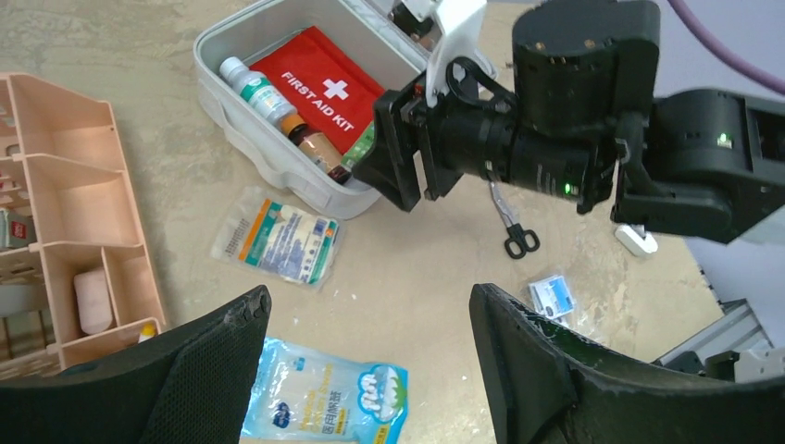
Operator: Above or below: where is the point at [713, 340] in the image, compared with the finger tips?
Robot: below
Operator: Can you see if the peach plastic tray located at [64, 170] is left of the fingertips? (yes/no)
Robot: yes
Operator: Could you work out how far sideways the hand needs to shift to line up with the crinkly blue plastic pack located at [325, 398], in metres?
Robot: left 0.07 metres
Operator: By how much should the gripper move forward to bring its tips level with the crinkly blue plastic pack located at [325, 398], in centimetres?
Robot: approximately 6 centimetres
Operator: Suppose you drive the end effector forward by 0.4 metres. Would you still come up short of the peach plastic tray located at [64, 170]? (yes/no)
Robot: no
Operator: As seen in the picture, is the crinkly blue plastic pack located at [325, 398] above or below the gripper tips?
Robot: below
